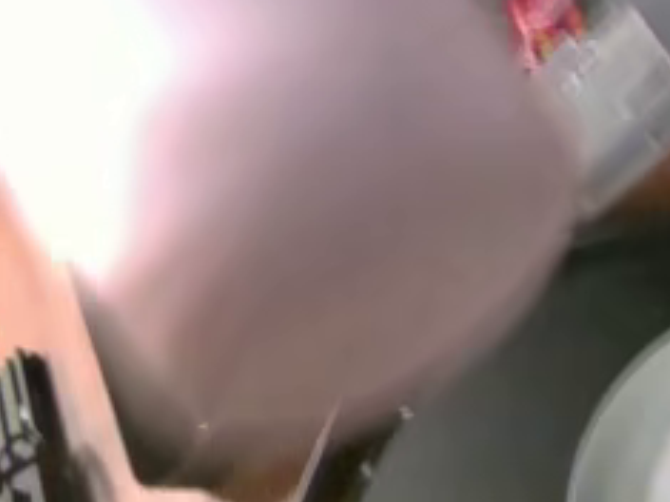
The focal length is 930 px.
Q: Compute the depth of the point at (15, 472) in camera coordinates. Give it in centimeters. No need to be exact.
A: The depth is 64 centimeters.
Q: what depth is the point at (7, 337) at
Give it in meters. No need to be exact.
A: 0.77 meters from the camera.
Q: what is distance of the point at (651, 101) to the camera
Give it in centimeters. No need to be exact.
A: Depth: 44 centimeters.
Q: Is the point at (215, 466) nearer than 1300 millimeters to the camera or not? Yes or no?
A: yes
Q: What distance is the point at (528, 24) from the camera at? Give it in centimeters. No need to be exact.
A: I'd say 52 centimeters.
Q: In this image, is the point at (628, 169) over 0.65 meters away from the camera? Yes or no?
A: no
